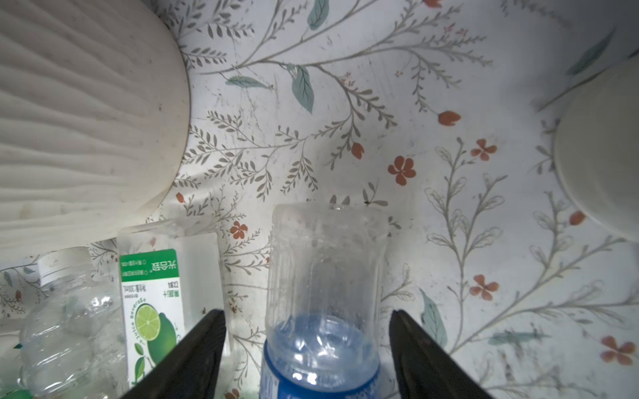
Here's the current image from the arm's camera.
For this image, determine the depth of point (x=131, y=73). [millimetres] Number only.
142
For this image, determine the depth of point (x=461, y=162). [millimetres] Number only.
135
For this image, determine the depth of point (x=387, y=209). [millimetres] Number only.
147
For this image, determine the depth of point (x=512, y=331). [millimetres] Number only.
127
